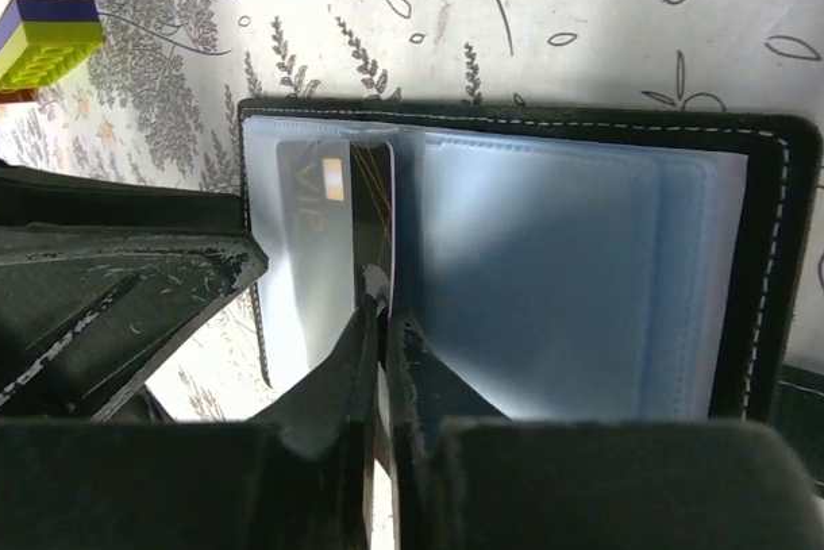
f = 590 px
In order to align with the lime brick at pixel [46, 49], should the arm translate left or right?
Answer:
left
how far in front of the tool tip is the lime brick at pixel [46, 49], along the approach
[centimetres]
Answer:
15.1 cm
